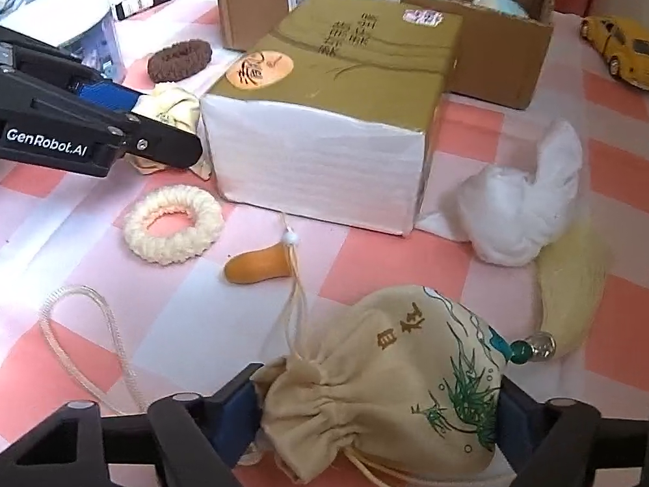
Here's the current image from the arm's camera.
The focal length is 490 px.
Relative to the camera, the yellow toy car sits at a depth of 33.8 cm.
A gripper closing on the cream drawstring pouch at 398,386 needs an opening of about 6.5 cm.
Ranking the brown cardboard box at 503,51 and the white cloth at 510,213 by depth, the farther comes out as the brown cardboard box.
distance from the white cloth at 510,213 to the yellow toy car at 625,45 is roughly 26.4 cm
